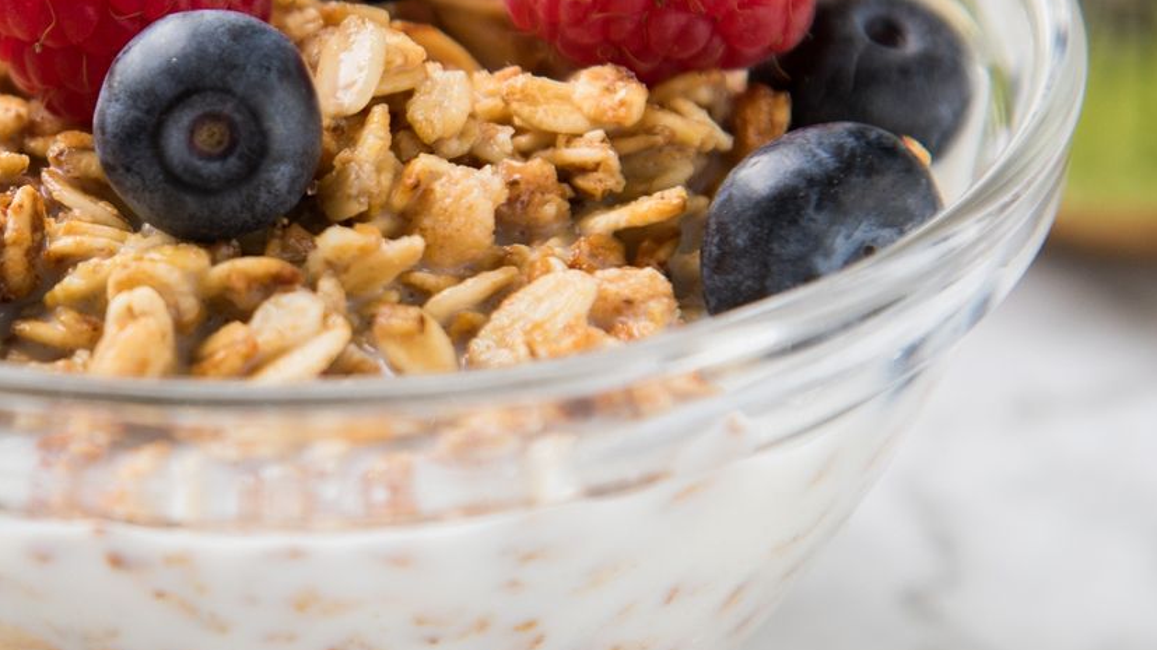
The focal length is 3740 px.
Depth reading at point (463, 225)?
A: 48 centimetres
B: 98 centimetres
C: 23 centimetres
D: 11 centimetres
C
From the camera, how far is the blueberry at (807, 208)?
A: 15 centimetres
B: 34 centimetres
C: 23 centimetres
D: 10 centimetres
C
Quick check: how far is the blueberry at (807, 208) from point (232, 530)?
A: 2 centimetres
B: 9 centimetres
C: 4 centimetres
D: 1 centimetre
C
